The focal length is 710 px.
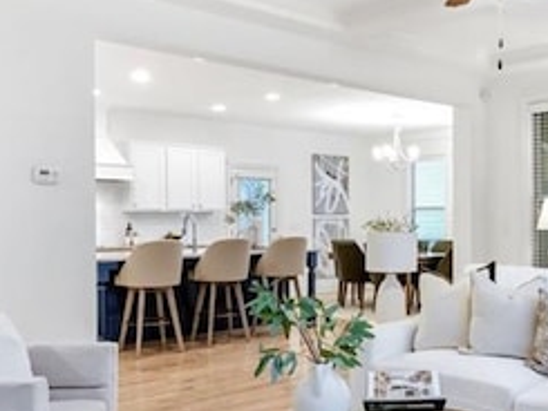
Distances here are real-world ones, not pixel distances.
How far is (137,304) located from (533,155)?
3.85 meters

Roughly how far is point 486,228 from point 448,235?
15.0 ft

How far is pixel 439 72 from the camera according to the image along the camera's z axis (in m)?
6.12

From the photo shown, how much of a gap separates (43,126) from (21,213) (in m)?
0.49

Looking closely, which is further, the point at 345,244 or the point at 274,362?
the point at 345,244

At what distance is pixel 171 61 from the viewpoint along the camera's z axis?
687 centimetres

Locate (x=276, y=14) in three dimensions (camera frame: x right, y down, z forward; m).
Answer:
(0.05, -1.26, 4.86)

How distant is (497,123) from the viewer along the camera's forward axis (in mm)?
6389

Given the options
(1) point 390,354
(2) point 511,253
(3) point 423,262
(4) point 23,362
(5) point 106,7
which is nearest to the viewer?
(4) point 23,362

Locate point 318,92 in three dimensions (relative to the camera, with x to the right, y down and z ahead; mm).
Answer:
(552, -1274, 8170)

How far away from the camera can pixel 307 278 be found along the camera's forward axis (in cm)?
869

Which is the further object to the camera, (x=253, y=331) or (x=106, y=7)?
(x=253, y=331)

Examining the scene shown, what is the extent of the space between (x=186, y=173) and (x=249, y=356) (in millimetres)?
4207

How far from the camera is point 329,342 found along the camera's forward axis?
2.43 m

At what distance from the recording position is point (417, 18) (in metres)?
4.79

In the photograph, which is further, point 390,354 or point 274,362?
point 390,354

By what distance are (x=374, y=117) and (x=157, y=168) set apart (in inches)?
117

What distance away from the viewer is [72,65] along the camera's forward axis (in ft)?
14.3

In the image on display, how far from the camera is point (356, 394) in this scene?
3.47 meters

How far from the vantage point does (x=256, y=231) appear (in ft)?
35.0

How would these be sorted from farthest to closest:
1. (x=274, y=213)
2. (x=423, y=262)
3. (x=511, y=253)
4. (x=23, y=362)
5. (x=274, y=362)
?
(x=274, y=213), (x=423, y=262), (x=511, y=253), (x=23, y=362), (x=274, y=362)

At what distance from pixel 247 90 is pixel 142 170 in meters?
2.13

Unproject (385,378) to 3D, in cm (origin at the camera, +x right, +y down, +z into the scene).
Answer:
(38, 59, 235)
